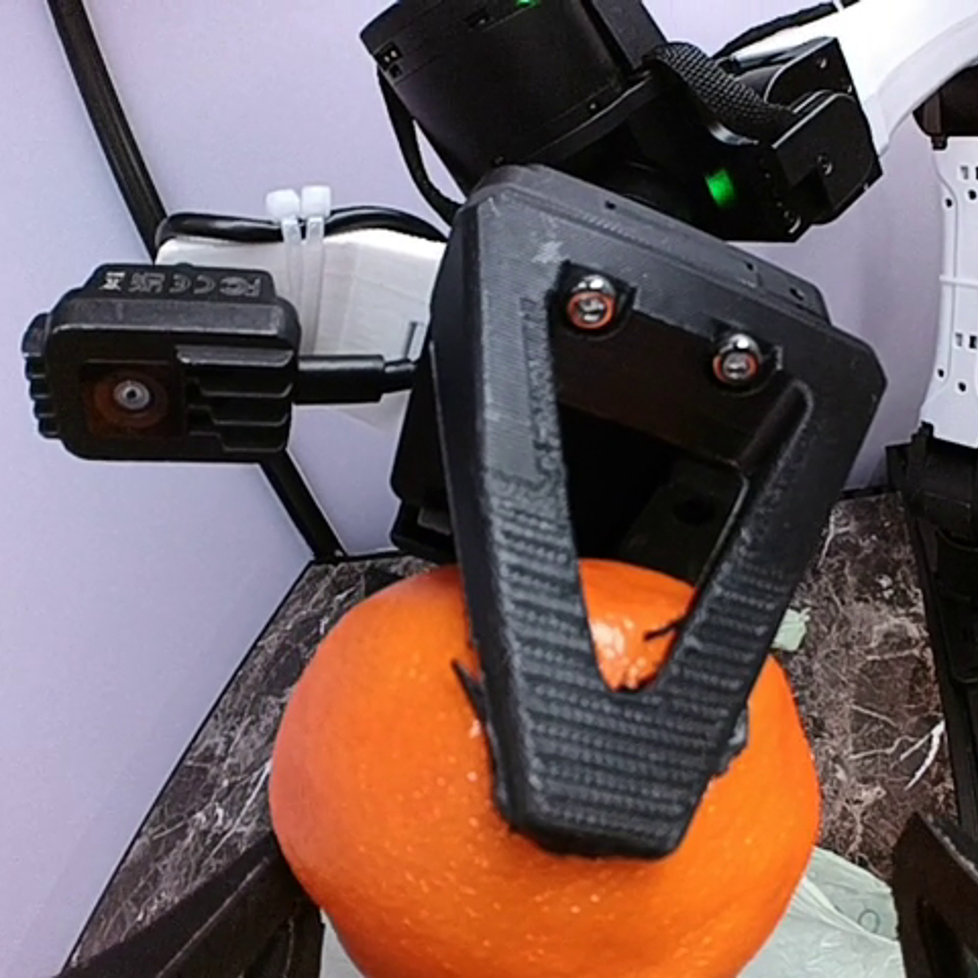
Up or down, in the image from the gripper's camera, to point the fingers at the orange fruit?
Up

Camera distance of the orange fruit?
About 6.1 centimetres

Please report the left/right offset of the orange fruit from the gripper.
Left by 2.2 centimetres

